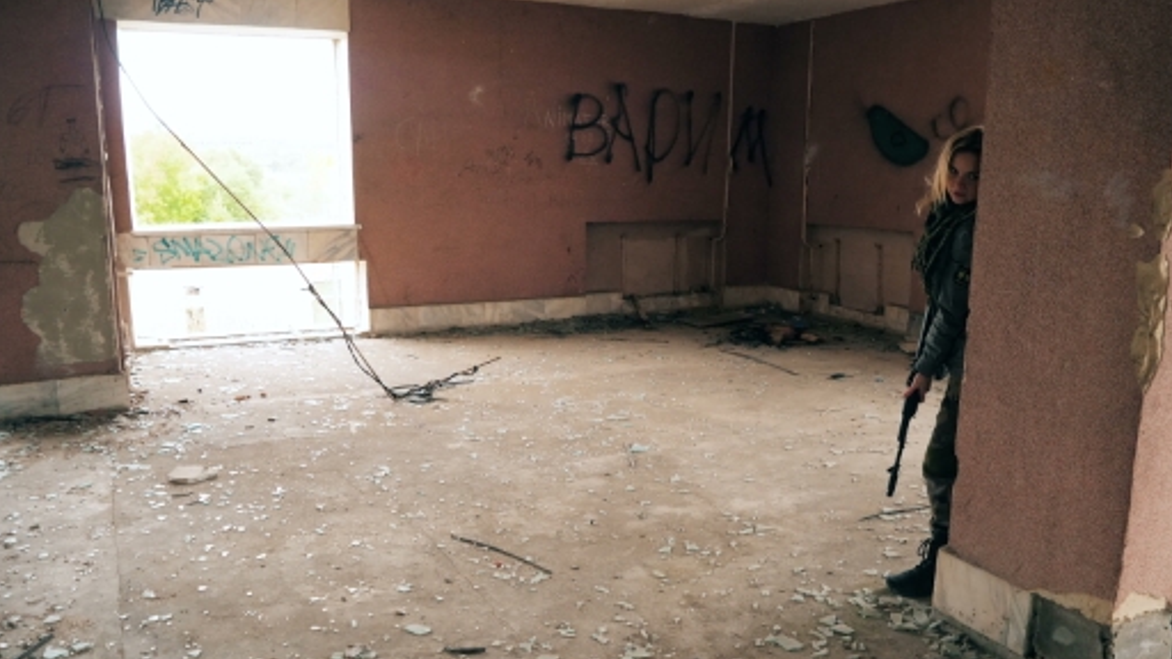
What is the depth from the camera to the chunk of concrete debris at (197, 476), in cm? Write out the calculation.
Edges: (168, 475), (218, 473)
Actual span across the view ≈ 26.1 cm
Apparent span = √((218 - 168)² + (475 - 473)²) = 50 px
Focal length ≈ 910 px
Depth = focal length × actual span / apparent span = 910 × 26.1 / 50 = 475.0 cm
